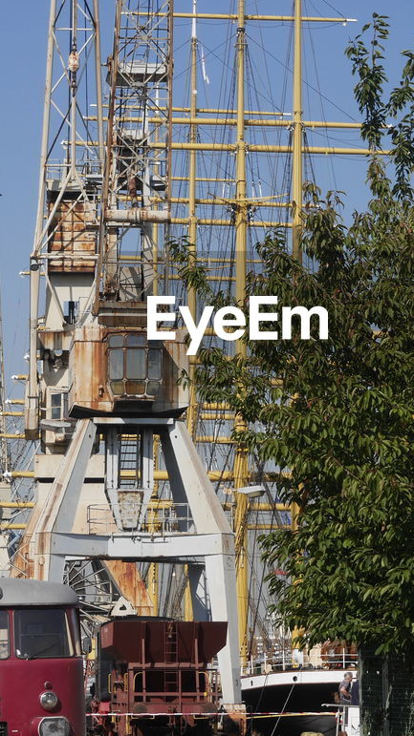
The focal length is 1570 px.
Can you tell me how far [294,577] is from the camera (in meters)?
14.6

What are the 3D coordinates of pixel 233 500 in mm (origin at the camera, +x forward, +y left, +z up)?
(70100, -1188, -5894)

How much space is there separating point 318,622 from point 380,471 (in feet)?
6.97

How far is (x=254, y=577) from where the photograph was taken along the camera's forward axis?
66.7m

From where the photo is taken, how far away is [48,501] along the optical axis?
43041 mm

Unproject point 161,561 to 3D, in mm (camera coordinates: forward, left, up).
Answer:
(42719, 1240, -5240)

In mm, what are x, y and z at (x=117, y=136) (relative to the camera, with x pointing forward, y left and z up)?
(54144, 3104, 8023)

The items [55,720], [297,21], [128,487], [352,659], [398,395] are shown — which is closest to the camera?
[398,395]

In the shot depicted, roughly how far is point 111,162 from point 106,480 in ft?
44.8

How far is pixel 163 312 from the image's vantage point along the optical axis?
1726 inches

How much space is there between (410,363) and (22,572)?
33.1m

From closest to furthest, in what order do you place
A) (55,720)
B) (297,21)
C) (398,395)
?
(398,395), (55,720), (297,21)

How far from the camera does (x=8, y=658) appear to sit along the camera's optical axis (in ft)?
67.0

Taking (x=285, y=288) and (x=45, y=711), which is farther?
(x=45, y=711)

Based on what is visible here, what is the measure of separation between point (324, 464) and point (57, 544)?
90.3 ft

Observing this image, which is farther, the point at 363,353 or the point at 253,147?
the point at 253,147

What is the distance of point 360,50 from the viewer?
16.6 meters

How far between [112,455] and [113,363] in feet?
9.92

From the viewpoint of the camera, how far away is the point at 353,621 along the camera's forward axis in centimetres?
1395

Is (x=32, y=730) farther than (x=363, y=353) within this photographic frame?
Yes

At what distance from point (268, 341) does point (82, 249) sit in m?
39.6

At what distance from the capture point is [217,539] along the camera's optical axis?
4154 centimetres

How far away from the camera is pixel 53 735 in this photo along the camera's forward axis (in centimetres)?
2017
